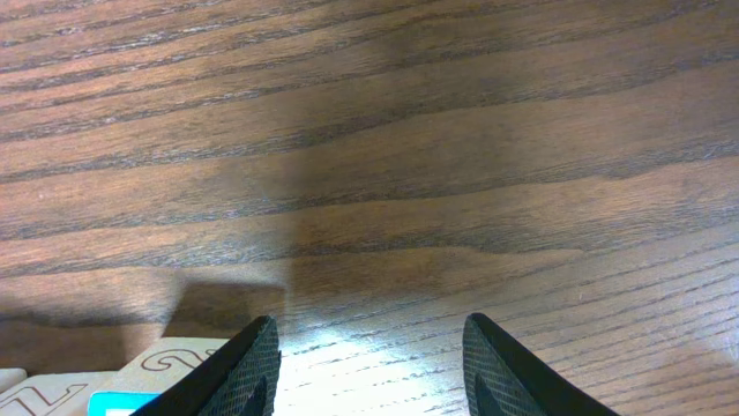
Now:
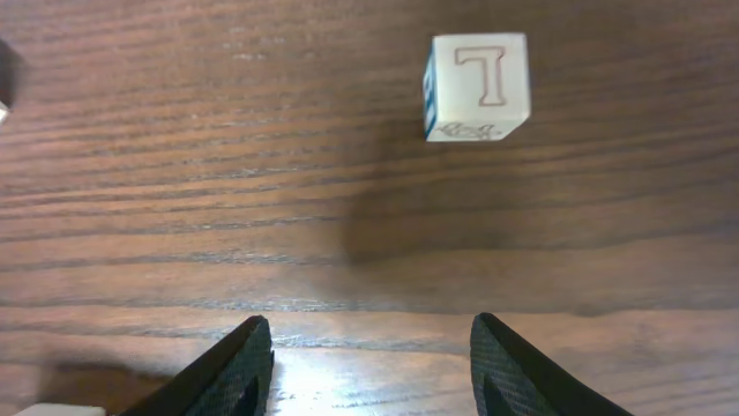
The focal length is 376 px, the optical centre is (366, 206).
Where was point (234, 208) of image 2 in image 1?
[144, 90]
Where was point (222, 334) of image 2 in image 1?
[155, 257]
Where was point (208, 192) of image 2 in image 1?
[103, 72]
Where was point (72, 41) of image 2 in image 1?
out of view
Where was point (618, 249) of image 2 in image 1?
[655, 87]
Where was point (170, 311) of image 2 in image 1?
[81, 237]
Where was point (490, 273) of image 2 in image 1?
[493, 136]
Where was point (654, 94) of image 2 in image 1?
out of view
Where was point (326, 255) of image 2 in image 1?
[276, 139]
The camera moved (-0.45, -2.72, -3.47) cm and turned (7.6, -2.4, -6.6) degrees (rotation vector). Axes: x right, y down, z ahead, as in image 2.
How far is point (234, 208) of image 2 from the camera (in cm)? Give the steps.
In image 1: (144, 90)
Lens distortion: small
Without the rotation = (144, 90) rotated by (-7.6, 2.4, 6.6) degrees = (183, 122)
Shift in y = 122 − 208 = -86 px
Pixels from centre = 122 − 206 = -84 px
Depth = (focal length × move down − pixels from centre × move ahead) / shift = (376 × (-2.72) − (-84) × (-3.47)) / (-86) = (-1022.72 − 291.48) / (-86) = -1314.2 / (-86) = 15.3 cm
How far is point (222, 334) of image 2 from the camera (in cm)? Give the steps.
In image 1: (155, 257)
Lens distortion: small
Without the rotation = (155, 257) rotated by (-7.6, 2.4, 6.6) degrees = (163, 283)
Shift in x = 163 − 222 = -59 px
Pixels from centre = 163 − 366 = -203 px
Depth = (focal length × move right − pixels from centre × move ahead) / shift = (376 × (-0.45) − (-203) × (-3.47)) / (-59) = (-169.2 − 704.41) / (-59) = -873.61 / (-59) = 14.8 cm
